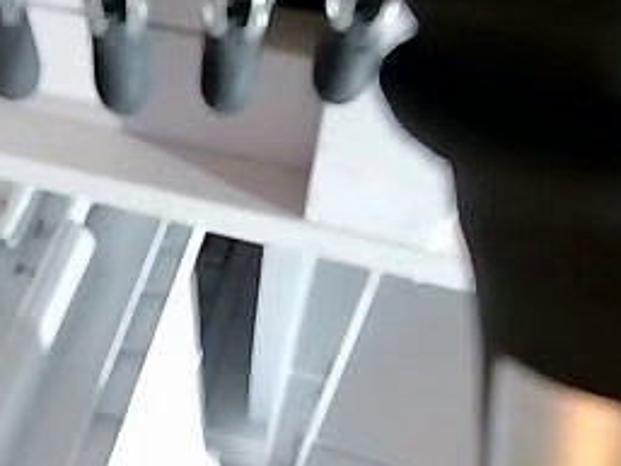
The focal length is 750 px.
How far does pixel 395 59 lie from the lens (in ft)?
0.25

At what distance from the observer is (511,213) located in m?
0.07

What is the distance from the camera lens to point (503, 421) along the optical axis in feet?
0.29

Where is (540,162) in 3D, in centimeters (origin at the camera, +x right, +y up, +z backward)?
(1.8, 0.5, -6.6)

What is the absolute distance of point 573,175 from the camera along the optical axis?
65 mm

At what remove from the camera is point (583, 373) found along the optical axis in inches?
3.04

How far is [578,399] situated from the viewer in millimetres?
79

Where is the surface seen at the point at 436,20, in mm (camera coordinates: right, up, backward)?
(10, 18, -69)

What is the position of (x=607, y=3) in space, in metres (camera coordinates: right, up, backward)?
(0.020, 0.015, -0.058)

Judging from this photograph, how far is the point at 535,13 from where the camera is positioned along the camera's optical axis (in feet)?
0.20

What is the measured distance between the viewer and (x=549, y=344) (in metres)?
0.08

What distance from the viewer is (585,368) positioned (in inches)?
3.02
